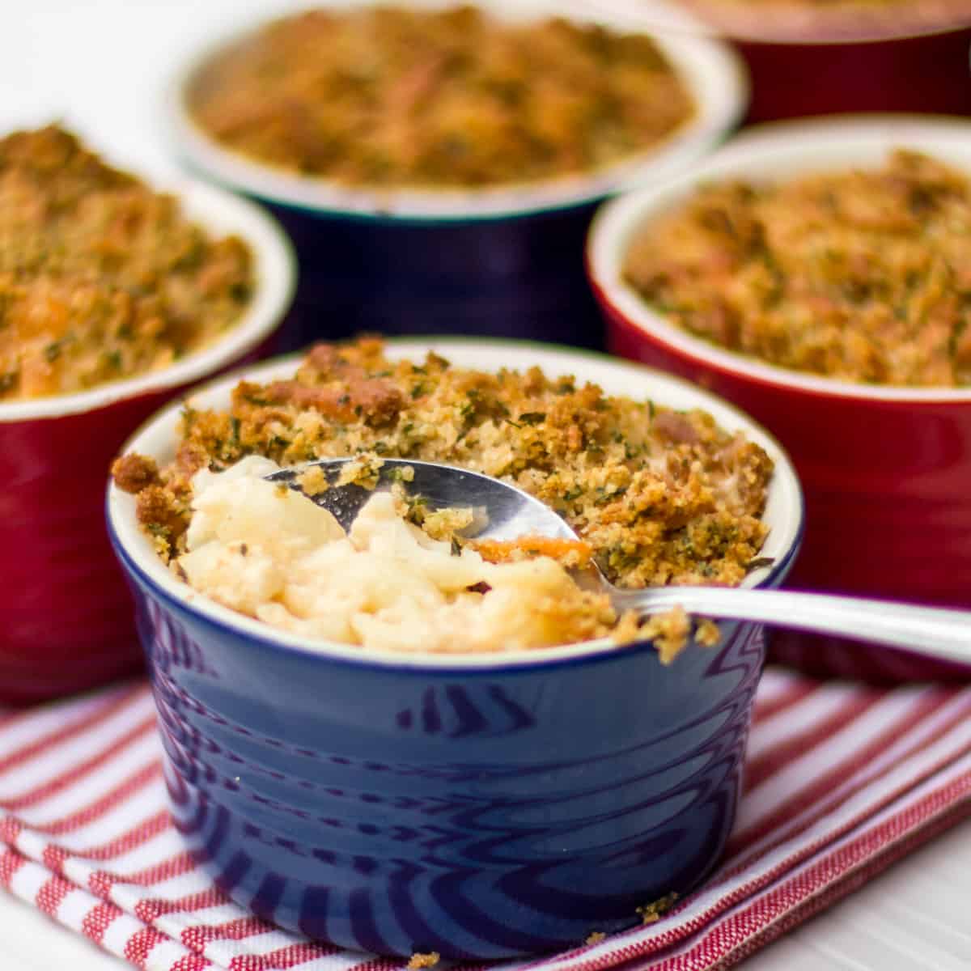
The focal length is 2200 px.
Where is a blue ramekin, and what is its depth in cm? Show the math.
Pixel: (447, 744)
Edge pixels: (166, 748), (744, 744)
Span in the image = sqrt((744 - 166)**2 + (748 - 744)**2) = 578 px
True span ~ 7.6 cm
Distance from the camera = focal length * true span / span in the image = 2200 * 7.6 / 578 = 28.9 cm
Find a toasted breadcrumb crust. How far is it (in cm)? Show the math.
Pixel: (513, 437)
Edge pixels: (188, 408), (765, 495)
Span in the image = sqrt((765 - 188)**2 + (495 - 408)**2) = 584 px
True span ~ 8.3 cm
Distance from the camera = focal length * true span / span in the image = 2200 * 8.3 / 584 = 31.3 cm
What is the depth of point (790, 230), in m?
0.389
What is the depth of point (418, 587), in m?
0.282
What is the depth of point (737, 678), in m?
0.295
